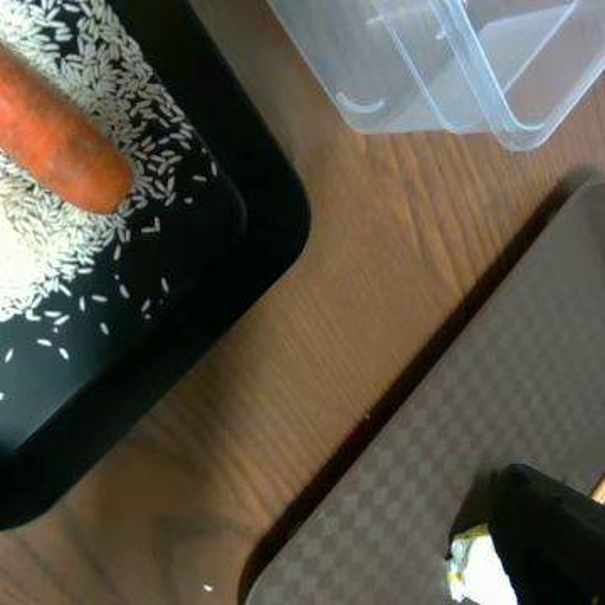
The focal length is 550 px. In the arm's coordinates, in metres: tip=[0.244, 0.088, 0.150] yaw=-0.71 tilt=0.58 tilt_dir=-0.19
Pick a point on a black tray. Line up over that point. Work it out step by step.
Black tray: pixel (24, 451)
Going straight down, the gripper lands at: (45, 322)
Offset right in the picture ≈ -0.013 m
Offset up in the picture ≈ -0.054 m
Picture right, in the arm's axes = (cos(yaw), sin(yaw)) = (cos(-0.71), sin(-0.71)) = (0.758, -0.652)
Picture up, in the arm's axes = (-sin(yaw), cos(yaw)) = (0.652, 0.758)
Move = offset right × picture right + offset up × picture up = -0.013 × (0.758, -0.652) + (-0.054) × (0.652, 0.758) = (-0.045, -0.032) m
New position = tip + move = (0.244, 0.088) + (-0.045, -0.032) = (0.199, 0.056) m
Length of the move = √((-0.045)² + (-0.032)²) = 0.055 m
Lined up already (within 0.02 m)? 0.055 ≥ 0.02, so no
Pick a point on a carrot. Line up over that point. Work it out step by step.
Carrot: pixel (2, 94)
Going straight down, the gripper lands at: (45, 322)
Offset right in the picture ≈ -0.016 m
Offset up in the picture ≈ 0.086 m
Picture right, in the arm's axes = (cos(yaw), sin(yaw)) = (cos(-0.71), sin(-0.71)) = (0.758, -0.652)
Picture up, in the arm's axes = (-sin(yaw), cos(yaw)) = (0.652, 0.758)
Move = offset right × picture right + offset up × picture up = -0.016 × (0.758, -0.652) + 0.086 × (0.652, 0.758) = (0.044, 0.076) m
New position = tip + move = (0.244, 0.088) + (0.044, 0.076) = (0.288, 0.164) m
Length of the move = √(0.044² + 0.076²) = 0.088 m
Lined up already (within 0.02 m)? 0.088 ≥ 0.02, so no
